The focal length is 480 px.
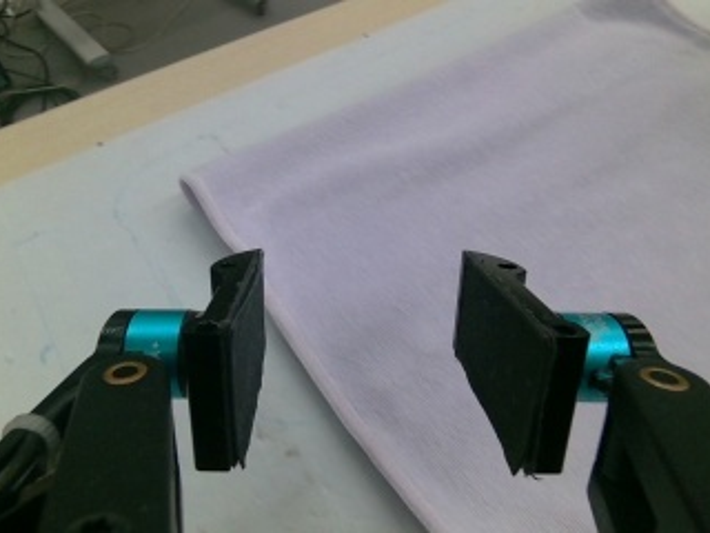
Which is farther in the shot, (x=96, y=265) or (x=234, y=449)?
(x=96, y=265)

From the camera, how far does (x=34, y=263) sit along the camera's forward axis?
223 millimetres

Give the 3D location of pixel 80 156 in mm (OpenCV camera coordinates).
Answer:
(-158, -64, 265)

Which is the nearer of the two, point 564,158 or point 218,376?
point 218,376

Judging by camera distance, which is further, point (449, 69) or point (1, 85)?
point (1, 85)

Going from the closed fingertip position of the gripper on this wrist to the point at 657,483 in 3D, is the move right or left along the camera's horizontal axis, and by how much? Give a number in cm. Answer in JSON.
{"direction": "right", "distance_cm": 3.5}

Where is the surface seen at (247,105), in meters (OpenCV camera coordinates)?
(-0.068, -0.101, 0.298)

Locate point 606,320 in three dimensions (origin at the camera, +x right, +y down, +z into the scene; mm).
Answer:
(42, 9, 85)

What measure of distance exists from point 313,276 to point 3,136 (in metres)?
0.217

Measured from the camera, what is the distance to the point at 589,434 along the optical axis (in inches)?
7.70

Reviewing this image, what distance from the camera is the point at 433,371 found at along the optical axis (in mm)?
206

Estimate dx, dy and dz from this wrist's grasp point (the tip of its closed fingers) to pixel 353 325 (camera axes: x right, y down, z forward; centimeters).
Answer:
(-0.1, 1.9, 10.2)

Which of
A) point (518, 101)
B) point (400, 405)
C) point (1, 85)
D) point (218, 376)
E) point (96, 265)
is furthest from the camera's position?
point (1, 85)

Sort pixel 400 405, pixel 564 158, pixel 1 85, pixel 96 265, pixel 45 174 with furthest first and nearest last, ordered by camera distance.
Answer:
pixel 1 85, pixel 564 158, pixel 45 174, pixel 96 265, pixel 400 405

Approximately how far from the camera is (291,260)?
0.765 feet

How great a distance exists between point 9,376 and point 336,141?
7.98 inches

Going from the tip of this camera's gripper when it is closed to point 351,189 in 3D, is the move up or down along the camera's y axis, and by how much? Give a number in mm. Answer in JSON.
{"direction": "up", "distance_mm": 49}

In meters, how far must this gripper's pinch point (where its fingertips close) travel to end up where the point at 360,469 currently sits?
0.096

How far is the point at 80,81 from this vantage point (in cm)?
128.0

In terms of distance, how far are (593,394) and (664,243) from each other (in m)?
0.212

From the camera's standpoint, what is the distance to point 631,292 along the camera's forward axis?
9.25 inches

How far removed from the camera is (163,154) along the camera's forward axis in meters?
0.270

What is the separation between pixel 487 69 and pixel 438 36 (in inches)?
1.92

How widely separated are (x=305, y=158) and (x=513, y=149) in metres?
0.121

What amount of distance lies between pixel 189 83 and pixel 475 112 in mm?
186

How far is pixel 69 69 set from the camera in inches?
51.46

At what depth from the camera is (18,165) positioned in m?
0.261
